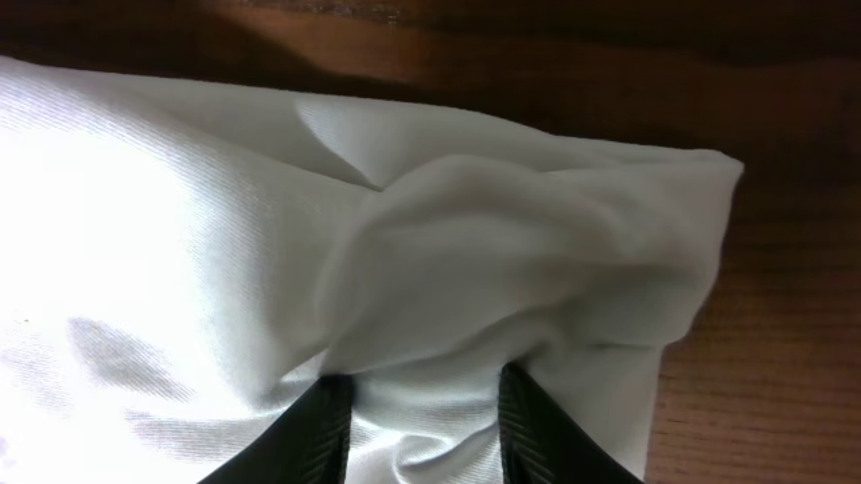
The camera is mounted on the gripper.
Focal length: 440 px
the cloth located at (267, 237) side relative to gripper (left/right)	left
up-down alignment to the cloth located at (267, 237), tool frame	0.036 m up
